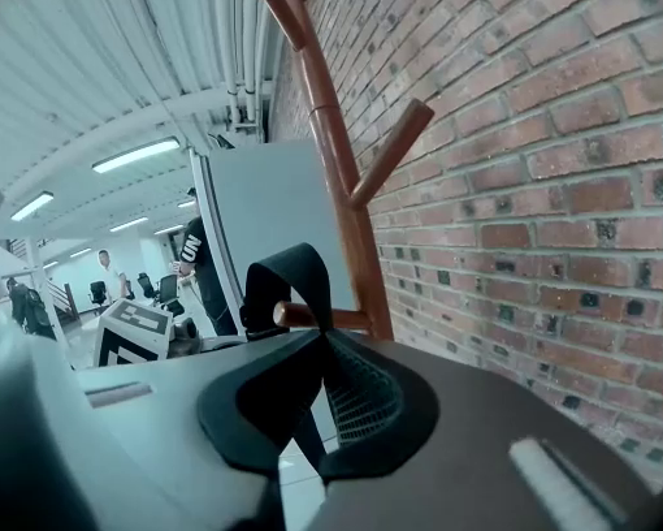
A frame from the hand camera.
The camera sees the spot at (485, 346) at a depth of 42.6 centimeters.
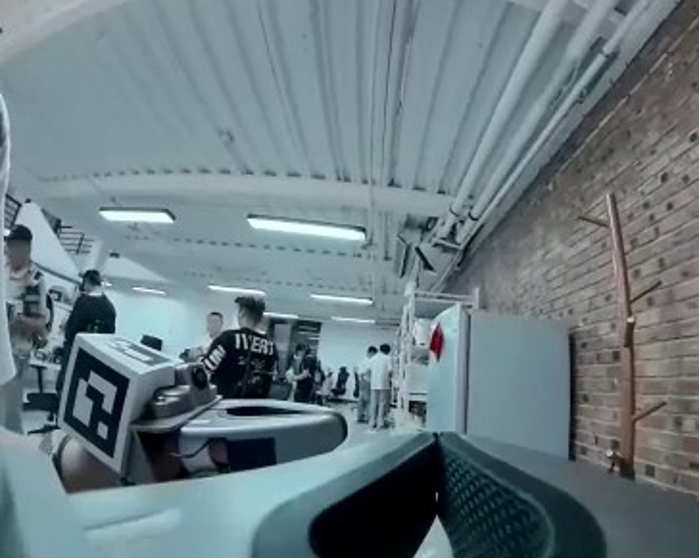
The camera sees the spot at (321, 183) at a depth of 280.6 centimeters.
